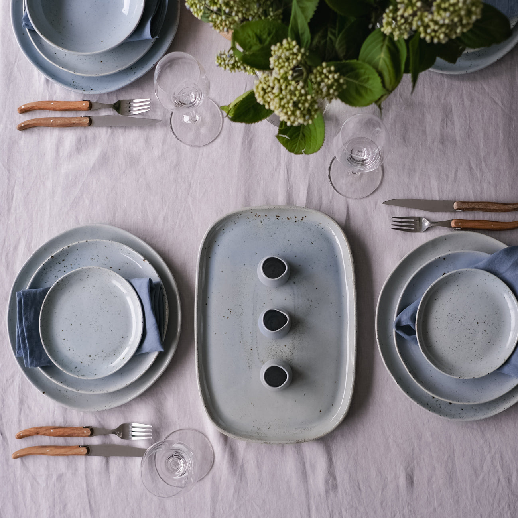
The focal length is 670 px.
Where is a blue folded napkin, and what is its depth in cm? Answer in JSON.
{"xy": [34, 308], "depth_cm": 100.1}
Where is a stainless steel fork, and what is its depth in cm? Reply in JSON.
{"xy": [90, 431], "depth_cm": 100.5}
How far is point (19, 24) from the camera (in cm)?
104.4
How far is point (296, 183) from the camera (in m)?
1.022
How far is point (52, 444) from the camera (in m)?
1.022
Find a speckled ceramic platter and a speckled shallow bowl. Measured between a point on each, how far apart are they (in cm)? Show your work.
Speckled ceramic platter: at (306, 333), depth ≈ 99.3 cm
Speckled shallow bowl: at (91, 322), depth ≈ 99.7 cm
Difference across the image ≈ 32.1 cm
Depth difference = 99.7 − 99.3 = 0.4 cm
Straight-line distance = √(difference across the image² + depth difference²) = √(32.1² + 0.4²) = 32.1 cm
